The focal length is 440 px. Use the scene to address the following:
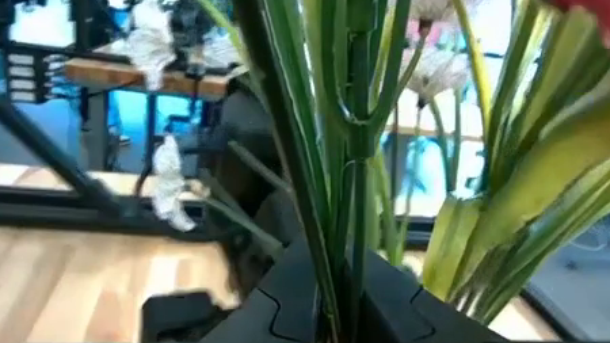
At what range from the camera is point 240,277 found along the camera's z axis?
0.971ft

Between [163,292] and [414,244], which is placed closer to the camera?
[163,292]

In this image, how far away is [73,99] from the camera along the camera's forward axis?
1.544 metres

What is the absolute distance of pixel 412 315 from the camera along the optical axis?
65mm

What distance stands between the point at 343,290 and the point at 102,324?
15.10 inches

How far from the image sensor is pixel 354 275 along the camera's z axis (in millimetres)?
80

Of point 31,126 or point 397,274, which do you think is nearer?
point 397,274

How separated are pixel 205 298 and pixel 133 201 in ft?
1.190

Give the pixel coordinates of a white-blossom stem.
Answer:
(327,144)

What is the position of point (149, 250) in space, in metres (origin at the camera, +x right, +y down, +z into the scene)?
(-0.185, 0.094, 0.516)

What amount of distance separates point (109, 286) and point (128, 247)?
0.248 feet

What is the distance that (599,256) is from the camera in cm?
252.2

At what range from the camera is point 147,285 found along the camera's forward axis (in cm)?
45.7

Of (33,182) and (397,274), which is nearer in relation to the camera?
(397,274)

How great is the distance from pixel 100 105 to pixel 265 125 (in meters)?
1.367

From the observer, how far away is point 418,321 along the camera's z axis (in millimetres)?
63

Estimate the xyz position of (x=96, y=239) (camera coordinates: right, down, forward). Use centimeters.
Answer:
(-25.0, 8.1, 51.7)

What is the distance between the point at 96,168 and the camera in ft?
5.114
